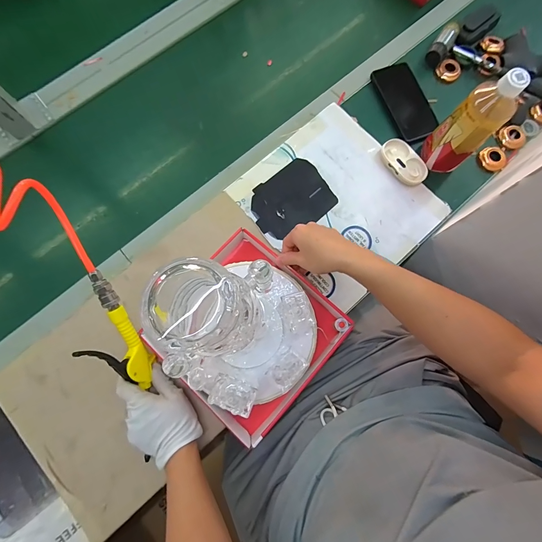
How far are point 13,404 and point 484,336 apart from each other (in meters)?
0.664

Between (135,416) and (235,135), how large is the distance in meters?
0.527

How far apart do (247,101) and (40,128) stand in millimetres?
408

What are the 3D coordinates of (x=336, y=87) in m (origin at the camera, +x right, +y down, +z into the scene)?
(0.132, -0.369, 0.604)

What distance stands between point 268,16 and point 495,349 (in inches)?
30.28

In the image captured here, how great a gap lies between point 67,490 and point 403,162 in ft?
2.504

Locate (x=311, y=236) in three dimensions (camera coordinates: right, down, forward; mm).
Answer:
(55, -48, 413)

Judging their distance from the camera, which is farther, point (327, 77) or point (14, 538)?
point (327, 77)

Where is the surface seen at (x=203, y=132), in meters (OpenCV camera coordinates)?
(-0.133, -0.272, 0.592)

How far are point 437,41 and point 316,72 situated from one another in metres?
0.241

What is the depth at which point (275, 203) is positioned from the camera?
548mm

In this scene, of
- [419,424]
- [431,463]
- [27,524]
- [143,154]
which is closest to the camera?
[431,463]

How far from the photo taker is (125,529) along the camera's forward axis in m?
0.645

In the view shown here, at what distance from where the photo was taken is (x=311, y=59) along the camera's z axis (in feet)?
2.030

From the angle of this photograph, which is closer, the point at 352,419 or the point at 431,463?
the point at 431,463

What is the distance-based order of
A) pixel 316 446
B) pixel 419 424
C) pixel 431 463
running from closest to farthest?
pixel 431 463 < pixel 419 424 < pixel 316 446

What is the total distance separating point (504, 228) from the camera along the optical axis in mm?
405

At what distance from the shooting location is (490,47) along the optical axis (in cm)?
60.4

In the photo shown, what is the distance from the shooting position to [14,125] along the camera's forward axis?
547 mm

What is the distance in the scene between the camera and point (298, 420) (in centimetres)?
43.9

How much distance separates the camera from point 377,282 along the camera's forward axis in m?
0.379

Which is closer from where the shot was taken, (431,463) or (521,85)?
(431,463)

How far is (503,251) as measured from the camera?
425 millimetres
